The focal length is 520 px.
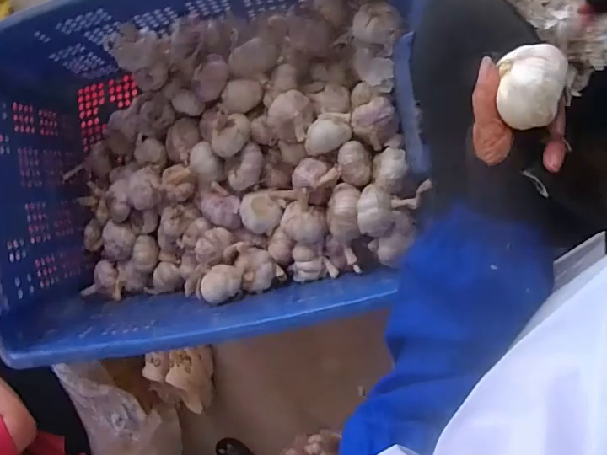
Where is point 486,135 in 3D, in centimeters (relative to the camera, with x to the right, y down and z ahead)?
(11.7, -6.1, 31.7)

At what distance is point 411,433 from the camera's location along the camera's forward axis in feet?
1.10

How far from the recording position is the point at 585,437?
0.19 metres

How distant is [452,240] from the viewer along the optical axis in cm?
34.7

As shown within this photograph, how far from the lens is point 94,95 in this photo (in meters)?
0.81

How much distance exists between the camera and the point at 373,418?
0.37 metres

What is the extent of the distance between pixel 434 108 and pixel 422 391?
0.27 m

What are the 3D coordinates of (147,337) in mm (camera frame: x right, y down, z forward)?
(-180, 119, 556)

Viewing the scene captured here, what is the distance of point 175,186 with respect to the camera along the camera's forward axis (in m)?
0.68

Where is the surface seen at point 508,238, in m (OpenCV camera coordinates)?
(0.138, 0.008, 0.331)

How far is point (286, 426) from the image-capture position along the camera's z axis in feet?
4.22

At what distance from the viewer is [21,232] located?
60.9cm

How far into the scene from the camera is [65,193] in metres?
0.75
